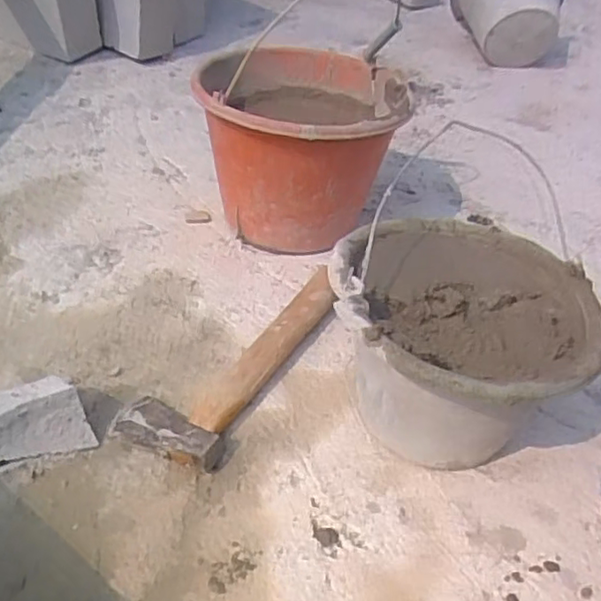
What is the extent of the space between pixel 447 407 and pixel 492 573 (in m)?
0.153

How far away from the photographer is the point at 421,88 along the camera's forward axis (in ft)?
4.374

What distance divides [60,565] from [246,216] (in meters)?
0.494

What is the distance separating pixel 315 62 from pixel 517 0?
681 millimetres

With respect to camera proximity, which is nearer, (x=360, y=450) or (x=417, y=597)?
(x=417, y=597)

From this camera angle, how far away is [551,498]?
2.008 feet

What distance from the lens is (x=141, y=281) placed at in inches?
32.42

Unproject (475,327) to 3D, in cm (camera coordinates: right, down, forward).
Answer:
(16.3, 2.5, 60.0)

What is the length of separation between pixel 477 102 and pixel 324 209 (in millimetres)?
648

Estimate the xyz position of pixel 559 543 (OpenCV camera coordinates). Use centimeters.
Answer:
(23.0, 21.6, 57.6)

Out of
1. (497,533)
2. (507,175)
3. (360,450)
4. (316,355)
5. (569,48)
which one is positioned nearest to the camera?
(497,533)

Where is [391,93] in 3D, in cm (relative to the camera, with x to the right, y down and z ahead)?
(12.2, -27.9, 87.1)

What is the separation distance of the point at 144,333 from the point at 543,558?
0.477m

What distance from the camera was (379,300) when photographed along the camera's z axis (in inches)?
23.59

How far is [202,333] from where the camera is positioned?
762 mm

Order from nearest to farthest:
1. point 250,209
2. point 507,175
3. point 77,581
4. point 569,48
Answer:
point 77,581
point 250,209
point 507,175
point 569,48

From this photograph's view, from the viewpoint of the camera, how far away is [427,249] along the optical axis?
66.7 centimetres

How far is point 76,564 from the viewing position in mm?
532

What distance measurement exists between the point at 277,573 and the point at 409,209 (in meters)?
0.633

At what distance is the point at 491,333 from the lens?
59.0 centimetres

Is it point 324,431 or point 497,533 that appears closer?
point 497,533

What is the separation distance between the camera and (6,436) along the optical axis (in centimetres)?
59.3
